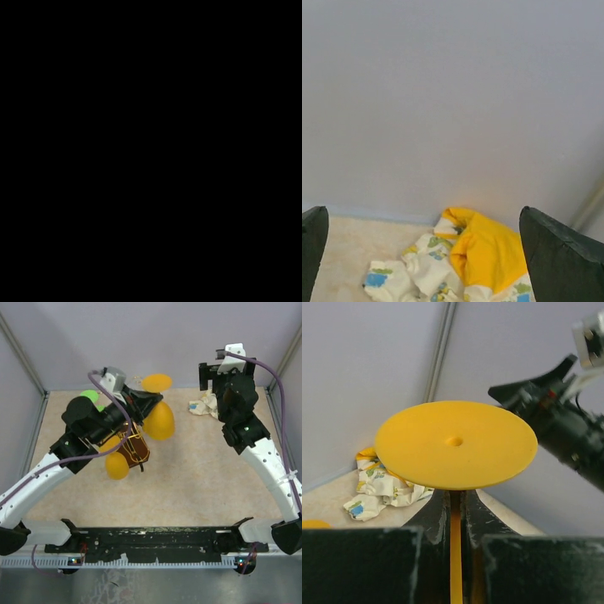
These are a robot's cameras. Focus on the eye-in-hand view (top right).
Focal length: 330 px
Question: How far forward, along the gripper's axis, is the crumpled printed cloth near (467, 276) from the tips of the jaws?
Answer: Around 131 millimeters.

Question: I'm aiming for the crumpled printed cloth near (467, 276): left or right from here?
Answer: Right.

